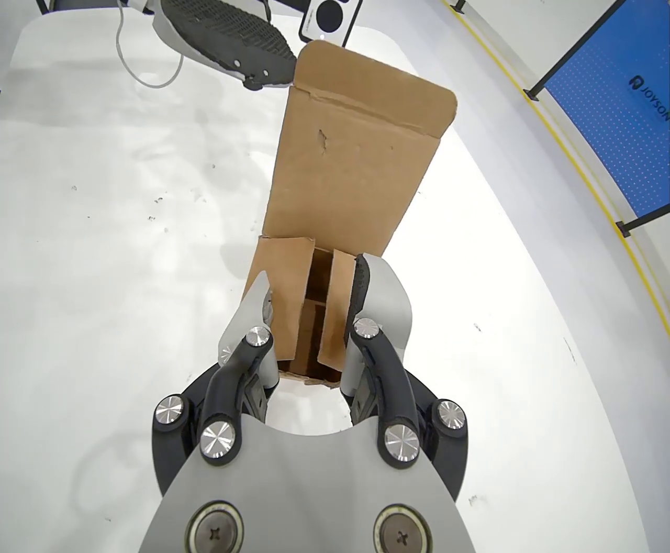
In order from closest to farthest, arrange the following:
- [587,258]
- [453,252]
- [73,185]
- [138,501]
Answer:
1. [138,501]
2. [73,185]
3. [453,252]
4. [587,258]

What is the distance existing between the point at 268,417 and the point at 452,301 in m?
0.221

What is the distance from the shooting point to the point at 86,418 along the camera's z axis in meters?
0.173

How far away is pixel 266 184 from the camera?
0.275m

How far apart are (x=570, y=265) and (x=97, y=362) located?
6.967ft

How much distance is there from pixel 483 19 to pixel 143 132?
12.097 ft

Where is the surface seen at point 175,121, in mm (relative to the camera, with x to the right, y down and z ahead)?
(-161, -174, 278)

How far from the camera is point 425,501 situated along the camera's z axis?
53 millimetres

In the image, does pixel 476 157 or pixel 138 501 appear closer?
pixel 138 501

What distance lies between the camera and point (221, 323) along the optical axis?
21.5cm

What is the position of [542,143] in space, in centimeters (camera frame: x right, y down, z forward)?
(180.1, -106.1, 185.9)

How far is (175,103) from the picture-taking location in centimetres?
28.8

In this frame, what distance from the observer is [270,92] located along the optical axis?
33.1 centimetres

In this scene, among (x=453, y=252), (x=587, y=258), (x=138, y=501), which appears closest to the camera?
(x=138, y=501)

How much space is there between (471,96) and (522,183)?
0.807m

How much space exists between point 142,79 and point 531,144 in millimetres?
2509

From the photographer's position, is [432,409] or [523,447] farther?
[523,447]

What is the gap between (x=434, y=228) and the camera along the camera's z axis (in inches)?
12.23

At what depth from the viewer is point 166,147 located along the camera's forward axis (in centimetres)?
26.3

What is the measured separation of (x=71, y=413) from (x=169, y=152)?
24.4cm

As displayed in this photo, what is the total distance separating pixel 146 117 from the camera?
27.2 cm

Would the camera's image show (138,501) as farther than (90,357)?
No

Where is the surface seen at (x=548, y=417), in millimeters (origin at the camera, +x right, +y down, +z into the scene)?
(255, 156, 259)
